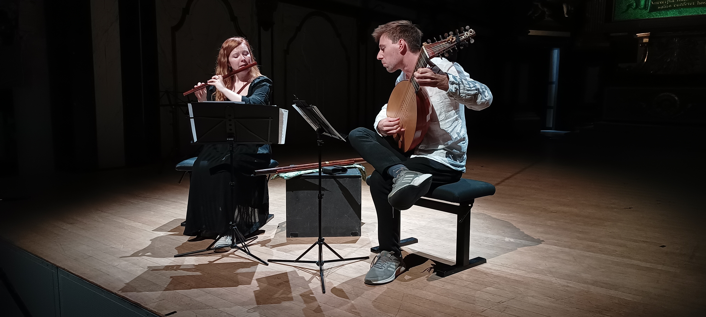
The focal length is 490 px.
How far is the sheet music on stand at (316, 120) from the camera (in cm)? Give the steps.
Opposite edges: (293, 101), (345, 140)
Physical size ≈ 28.6 cm
Size in the image = √((345 − 293)² + (140 − 101)²) = 65 px
Depth = focal length × physical size ÷ size in the image = 490 × 28.6 ÷ 65 = 215.6 cm
